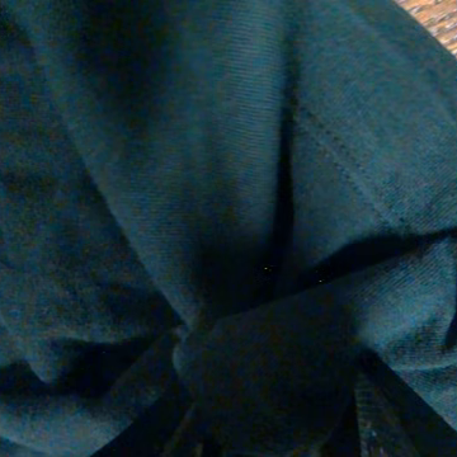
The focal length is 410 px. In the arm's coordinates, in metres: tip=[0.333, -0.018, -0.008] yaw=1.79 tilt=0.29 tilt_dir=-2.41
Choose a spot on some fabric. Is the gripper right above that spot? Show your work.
Fabric: at (226, 198)
Spot straight below the gripper: (288, 378)
Gap right in the picture ≈ -0.016 m
Gap up in the picture ≈ 0.040 m
Picture right, in the arm's axes = (cos(yaw), sin(yaw)) = (cos(1.79), sin(1.79)) = (-0.217, 0.976)
Picture up, in the arm's axes = (-sin(yaw), cos(yaw)) = (-0.976, -0.217)
Move = gap right * picture right + gap up * picture up = -0.016 * (-0.217, 0.976) + 0.040 * (-0.976, -0.217) = (-0.036, -0.024) m
Target = tip + move = (0.333, -0.018) + (-0.036, -0.024) = (0.297, -0.042) m
Distance to move = sqrt((-0.036)^2 + (-0.024)^2) = 0.043 m
Lined up (within 0.02 m)? 0.043 >= 0.02, so no
